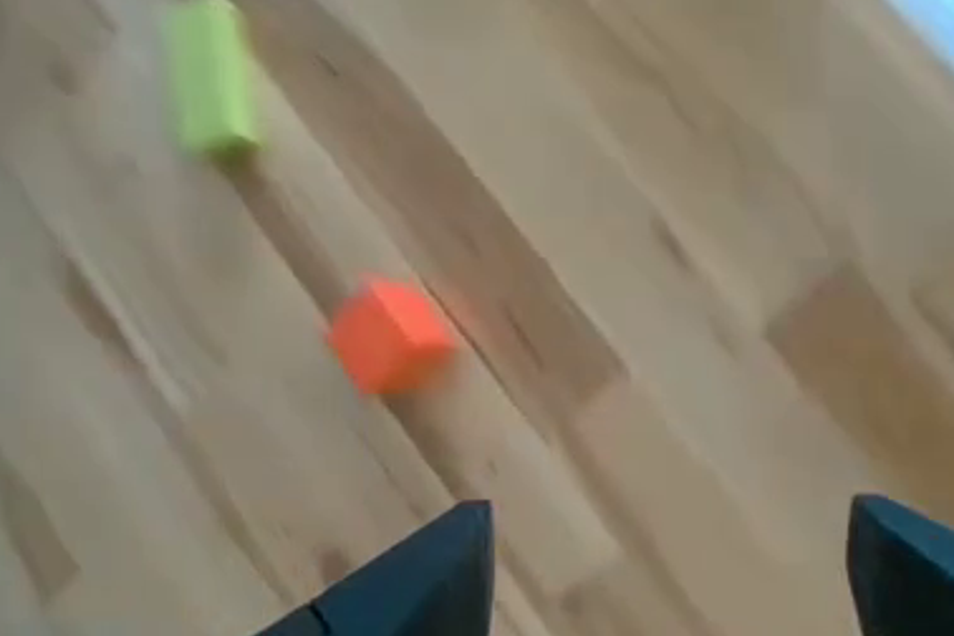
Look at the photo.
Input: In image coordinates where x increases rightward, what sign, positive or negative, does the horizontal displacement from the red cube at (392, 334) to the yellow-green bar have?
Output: negative
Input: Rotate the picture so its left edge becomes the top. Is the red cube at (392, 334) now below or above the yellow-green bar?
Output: below
